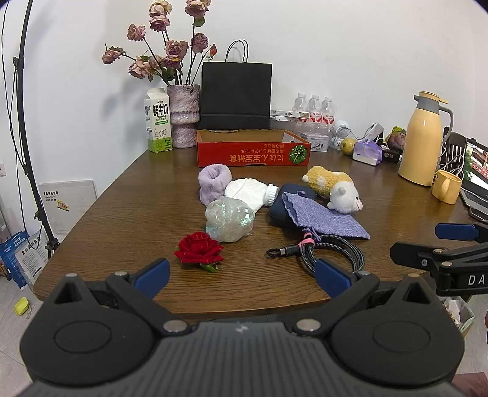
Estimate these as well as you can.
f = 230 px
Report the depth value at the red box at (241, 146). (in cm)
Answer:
About 60.0cm from the camera.
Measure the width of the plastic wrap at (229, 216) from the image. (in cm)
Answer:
Around 6.3cm, I'd say.
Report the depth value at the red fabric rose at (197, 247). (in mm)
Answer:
I'd estimate 262mm.
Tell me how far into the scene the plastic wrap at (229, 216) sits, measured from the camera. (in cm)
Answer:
29.8cm or so.
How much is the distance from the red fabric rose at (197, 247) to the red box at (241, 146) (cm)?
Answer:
About 39.9cm apart.
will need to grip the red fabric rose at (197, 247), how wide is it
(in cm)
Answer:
About 5.4cm across.
